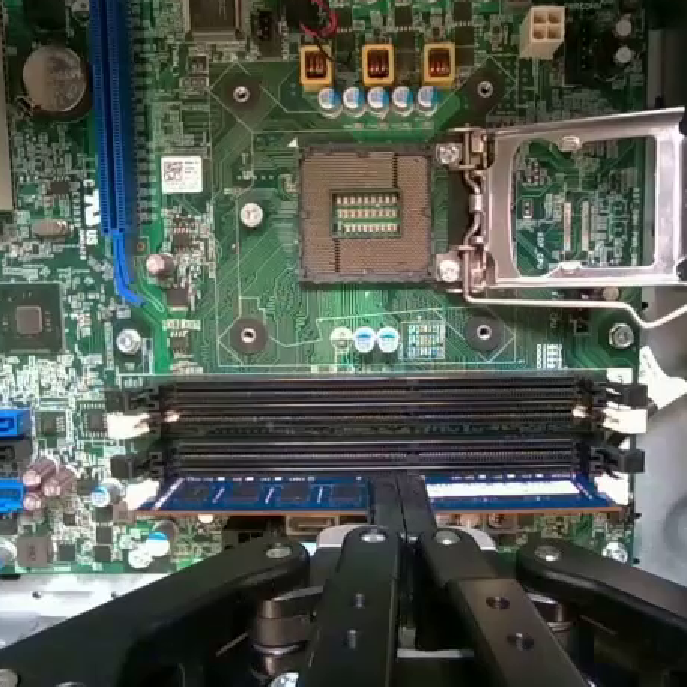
* **width of the small white connector at 544,24 in scene:** 1.2 cm
